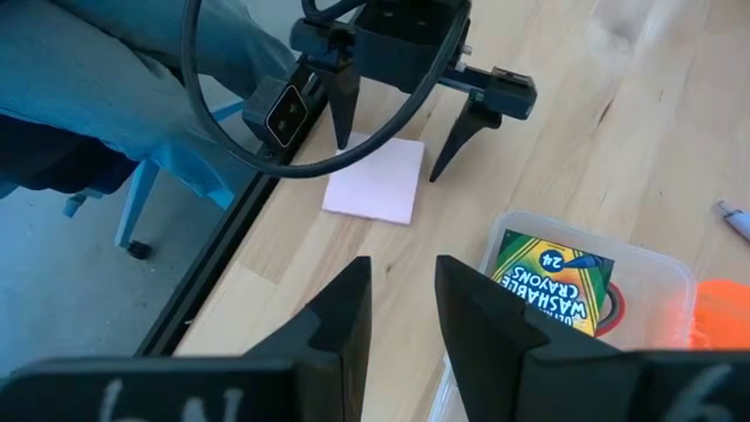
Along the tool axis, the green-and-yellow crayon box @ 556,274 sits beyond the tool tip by 12.0 centimeters.
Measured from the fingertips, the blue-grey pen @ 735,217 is 31.8 centimeters away.
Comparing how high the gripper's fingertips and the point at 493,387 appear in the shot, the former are higher.
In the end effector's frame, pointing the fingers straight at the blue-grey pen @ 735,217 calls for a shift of 26.4 centimeters right and 5.0 centimeters down.
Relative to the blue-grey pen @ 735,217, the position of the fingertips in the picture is lower.
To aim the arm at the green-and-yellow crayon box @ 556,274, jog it 10.8 centimeters right and 7.0 centimeters down.
